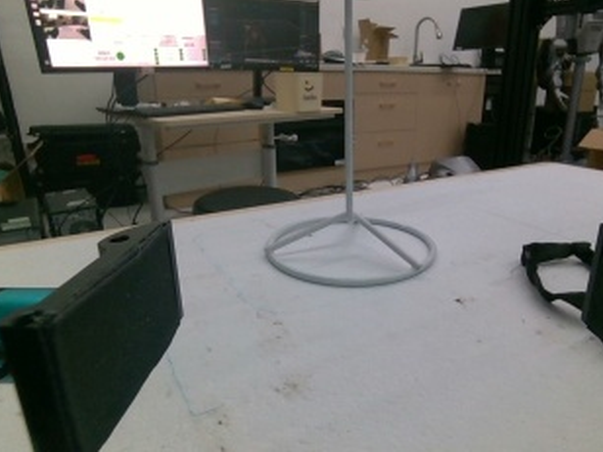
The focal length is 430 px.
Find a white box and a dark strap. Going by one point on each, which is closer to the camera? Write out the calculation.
White box: at (296, 85), depth ≈ 160.8 cm
Dark strap: at (539, 251), depth ≈ 31.7 cm
Compare the depths: 31.7 < 160.8
Answer: dark strap
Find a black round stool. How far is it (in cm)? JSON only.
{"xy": [233, 198], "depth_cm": 128.2}
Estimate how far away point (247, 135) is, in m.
2.568
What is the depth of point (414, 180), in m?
2.766
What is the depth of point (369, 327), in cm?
24.2
